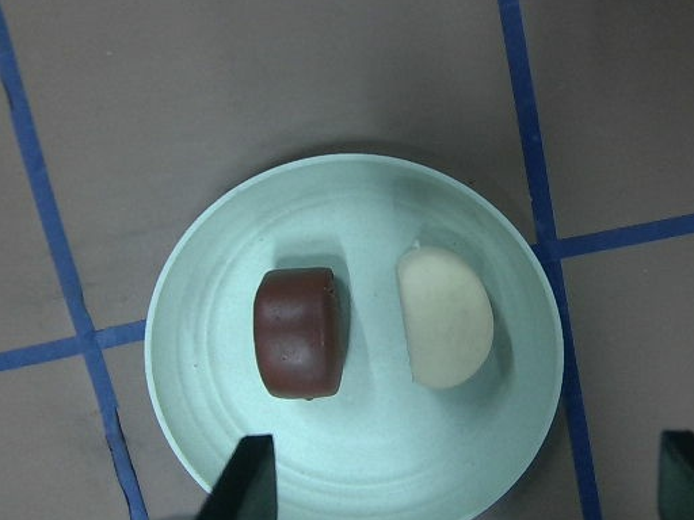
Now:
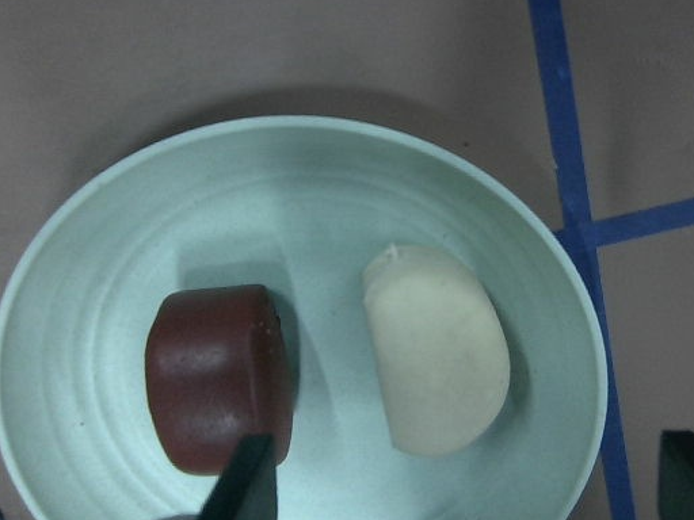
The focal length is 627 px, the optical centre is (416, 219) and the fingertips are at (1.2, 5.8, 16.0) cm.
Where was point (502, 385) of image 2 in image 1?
[487, 337]
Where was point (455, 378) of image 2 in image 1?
[455, 327]
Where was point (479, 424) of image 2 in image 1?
[472, 364]
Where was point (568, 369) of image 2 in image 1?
[538, 342]
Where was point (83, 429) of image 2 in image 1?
[195, 370]
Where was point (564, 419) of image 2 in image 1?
[535, 380]
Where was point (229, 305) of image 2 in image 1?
[308, 277]
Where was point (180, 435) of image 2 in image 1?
[272, 360]
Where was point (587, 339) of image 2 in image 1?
[549, 316]
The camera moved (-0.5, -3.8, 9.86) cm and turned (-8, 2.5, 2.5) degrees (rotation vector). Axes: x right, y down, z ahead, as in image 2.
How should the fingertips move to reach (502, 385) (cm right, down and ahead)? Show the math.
Same point in image 1: (487, 337)
Lens distortion: small
With the camera's turn undone = (487, 337) rotated by (8, -2.5, -2.5) degrees = (462, 245)
Disparity in y = 245 - 385 = -140 px
Pixels from centre = 245 - 219 = 26 px
Depth = (focal length * move down - pixels from centre * move ahead) / disparity = (627 * (-3.8) - 26 * 9.86) / (-140) = (-2382.6 - 256.36) / (-140) = -2638.96 / (-140) = 18.8 cm
Right of the camera = (x - centre x) * depth / focal length = (502 - 416) * 18.8 / 627 = 2.6 cm
Down from the camera = (y - centre y) * depth / focal length = (385 - 219) * 18.8 / 627 = 5.0 cm
From the fingertips = (right, down, depth) - fingertips = (2.6, 5.0, 18.8) - (1.2, 5.8, 16.0) = (1.4, -0.8, 2.8) cm
Would closing now pinch that exact spot? no
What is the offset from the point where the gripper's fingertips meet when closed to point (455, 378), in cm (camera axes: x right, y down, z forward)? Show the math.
Same point in image 1: (455, 327)
Lens distortion: small
With the camera's turn undone = (455, 327) rotated by (8, -2.5, -2.5) degrees = (430, 237)
Disparity in y = 237 - 378 = -141 px
Pixels from centre = 237 - 219 = 18 px
Depth = (focal length * move down - pixels from centre * move ahead) / disparity = (627 * (-3.8) - 18 * 9.86) / (-141) = (-2382.6 - 177.48) / (-141) = -2560.08 / (-141) = 18.2 cm
Right of the camera = (x - centre x) * depth / focal length = (455 - 416) * 18.2 / 627 = 1.1 cm
Down from the camera = (y - centre y) * depth / focal length = (378 - 219) * 18.2 / 627 = 4.6 cm
From the fingertips = (right, down, depth) - fingertips = (1.1, 4.6, 18.2) - (1.2, 5.8, 16.0) = (-0.1, -1.2, 2.2) cm
Would closing now pinch that exact spot? no
